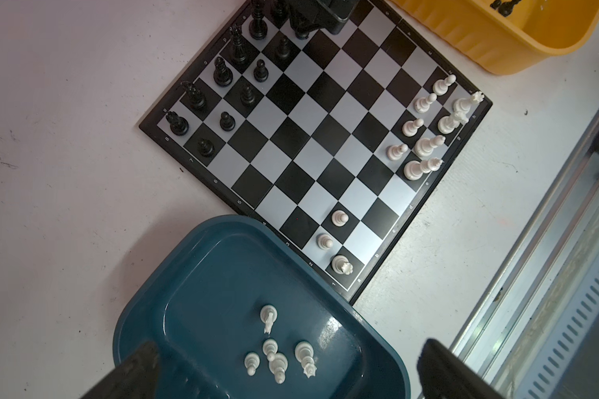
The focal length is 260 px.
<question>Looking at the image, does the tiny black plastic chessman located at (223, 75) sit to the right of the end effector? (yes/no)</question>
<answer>No.</answer>
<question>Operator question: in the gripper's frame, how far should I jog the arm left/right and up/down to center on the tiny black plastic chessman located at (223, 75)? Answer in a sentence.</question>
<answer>The gripper should go 6 cm to the left and 8 cm up.</answer>
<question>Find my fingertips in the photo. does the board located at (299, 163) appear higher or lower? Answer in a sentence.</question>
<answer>In the photo, the board located at (299, 163) appears higher than the fingertips.</answer>
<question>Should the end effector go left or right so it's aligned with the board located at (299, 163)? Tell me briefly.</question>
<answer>The answer is right.</answer>
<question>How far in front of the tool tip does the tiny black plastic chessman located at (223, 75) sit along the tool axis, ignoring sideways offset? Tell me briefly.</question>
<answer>Approximately 24 cm.</answer>
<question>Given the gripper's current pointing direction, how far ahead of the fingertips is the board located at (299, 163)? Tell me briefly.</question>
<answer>About 21 cm along the axis.</answer>
